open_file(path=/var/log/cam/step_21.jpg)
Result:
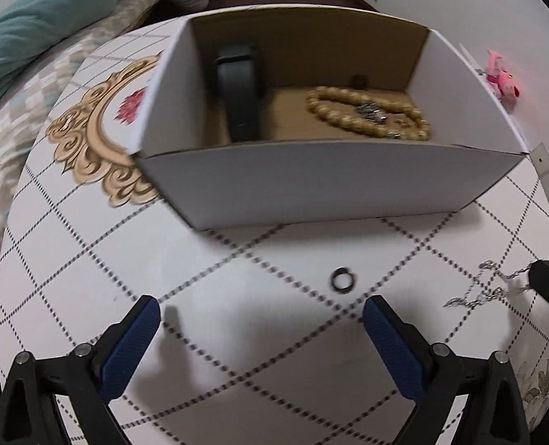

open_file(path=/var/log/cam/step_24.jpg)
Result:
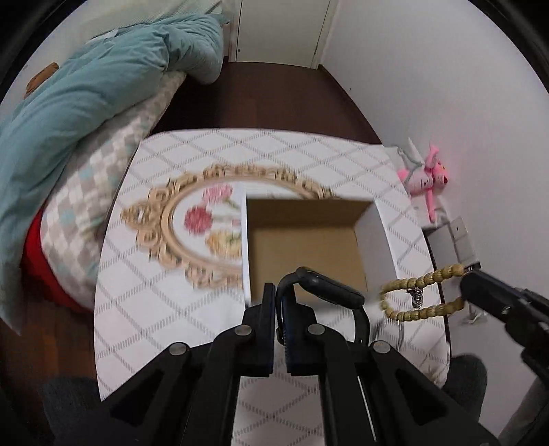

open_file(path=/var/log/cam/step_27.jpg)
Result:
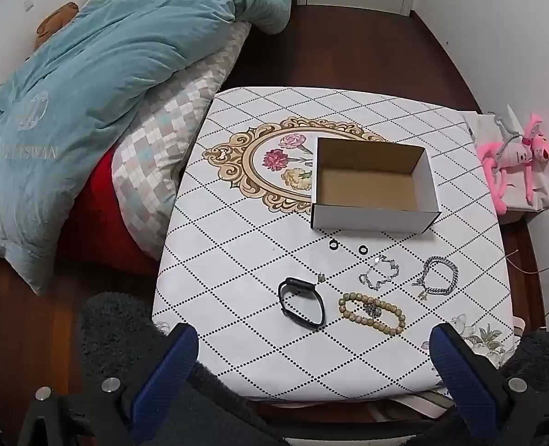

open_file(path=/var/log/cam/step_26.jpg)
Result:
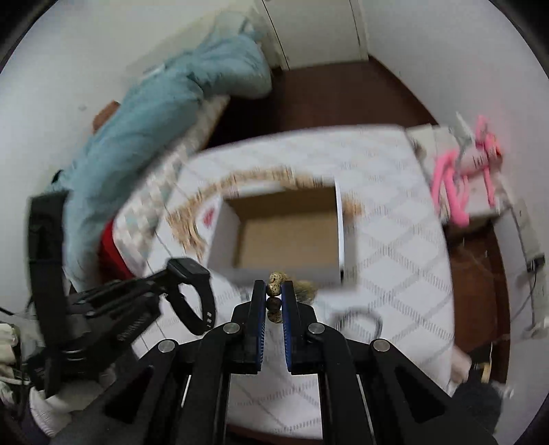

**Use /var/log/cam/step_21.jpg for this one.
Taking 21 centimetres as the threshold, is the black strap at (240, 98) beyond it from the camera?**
No.

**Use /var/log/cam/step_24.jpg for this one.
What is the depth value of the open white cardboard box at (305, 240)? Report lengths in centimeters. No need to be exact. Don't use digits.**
Thirty centimetres.

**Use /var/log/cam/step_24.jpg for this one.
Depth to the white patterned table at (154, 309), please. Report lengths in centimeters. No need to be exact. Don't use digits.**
Twenty-two centimetres.

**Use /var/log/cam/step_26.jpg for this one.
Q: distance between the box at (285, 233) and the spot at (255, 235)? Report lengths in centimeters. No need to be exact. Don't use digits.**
Five centimetres.

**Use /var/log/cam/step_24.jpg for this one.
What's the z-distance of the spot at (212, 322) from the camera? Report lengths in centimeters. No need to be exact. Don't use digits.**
Twenty-three centimetres.

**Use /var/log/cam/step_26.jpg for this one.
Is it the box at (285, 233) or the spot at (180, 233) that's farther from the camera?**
The spot at (180, 233).

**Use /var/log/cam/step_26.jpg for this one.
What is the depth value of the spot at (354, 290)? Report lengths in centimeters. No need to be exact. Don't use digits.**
Twenty-seven centimetres.

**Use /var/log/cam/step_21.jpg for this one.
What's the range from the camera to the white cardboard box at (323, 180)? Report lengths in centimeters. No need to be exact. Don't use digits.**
Nine centimetres.

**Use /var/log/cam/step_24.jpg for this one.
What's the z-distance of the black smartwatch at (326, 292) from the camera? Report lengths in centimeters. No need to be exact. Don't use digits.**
Ten centimetres.

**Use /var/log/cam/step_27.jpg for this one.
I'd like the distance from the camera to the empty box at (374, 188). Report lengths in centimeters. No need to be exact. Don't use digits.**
Forty-four centimetres.

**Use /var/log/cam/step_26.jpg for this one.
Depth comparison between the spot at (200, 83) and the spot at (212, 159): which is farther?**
The spot at (200, 83).

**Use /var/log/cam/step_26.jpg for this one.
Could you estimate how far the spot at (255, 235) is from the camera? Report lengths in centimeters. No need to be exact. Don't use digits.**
Thirty-five centimetres.

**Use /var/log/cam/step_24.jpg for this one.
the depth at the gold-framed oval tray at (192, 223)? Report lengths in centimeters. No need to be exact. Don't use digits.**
Twenty-nine centimetres.

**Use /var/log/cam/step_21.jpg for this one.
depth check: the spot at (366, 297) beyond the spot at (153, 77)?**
Yes.

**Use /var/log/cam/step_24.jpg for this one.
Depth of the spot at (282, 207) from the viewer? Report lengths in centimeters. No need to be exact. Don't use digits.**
Twenty-seven centimetres.

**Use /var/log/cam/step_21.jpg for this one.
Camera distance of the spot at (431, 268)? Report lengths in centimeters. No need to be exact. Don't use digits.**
Thirteen centimetres.

